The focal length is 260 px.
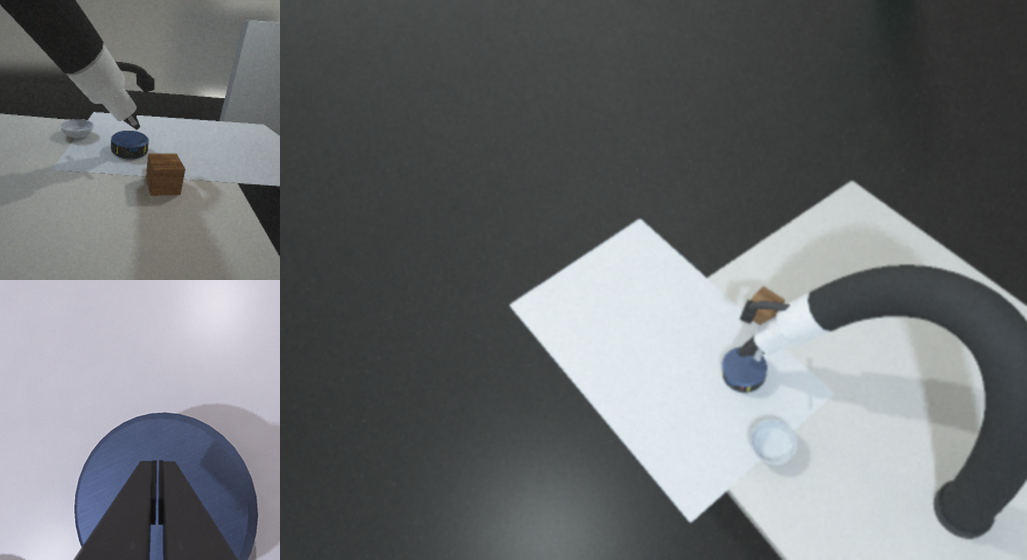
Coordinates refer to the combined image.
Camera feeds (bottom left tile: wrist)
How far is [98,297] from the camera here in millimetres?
195

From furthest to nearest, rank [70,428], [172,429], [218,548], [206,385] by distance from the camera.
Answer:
[70,428], [206,385], [172,429], [218,548]

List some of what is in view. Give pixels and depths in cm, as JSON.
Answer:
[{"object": "can", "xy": [197, 462], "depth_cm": 11.2}]

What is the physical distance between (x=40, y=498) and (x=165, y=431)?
0.341ft

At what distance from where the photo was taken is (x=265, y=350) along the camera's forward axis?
14.7cm

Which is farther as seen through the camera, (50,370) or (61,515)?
(50,370)

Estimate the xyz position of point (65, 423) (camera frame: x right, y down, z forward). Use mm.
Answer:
(-50, 2, 180)

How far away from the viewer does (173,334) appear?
0.553 feet

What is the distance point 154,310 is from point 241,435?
0.102 metres

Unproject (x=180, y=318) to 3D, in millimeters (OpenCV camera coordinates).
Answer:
(27, -67, 170)

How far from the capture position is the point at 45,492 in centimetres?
17.3

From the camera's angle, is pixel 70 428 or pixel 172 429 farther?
pixel 70 428

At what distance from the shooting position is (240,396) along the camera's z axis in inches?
5.75

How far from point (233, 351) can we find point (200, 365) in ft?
0.067

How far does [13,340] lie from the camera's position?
8.37 inches

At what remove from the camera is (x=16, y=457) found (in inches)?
7.34

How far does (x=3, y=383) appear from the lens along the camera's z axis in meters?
0.206
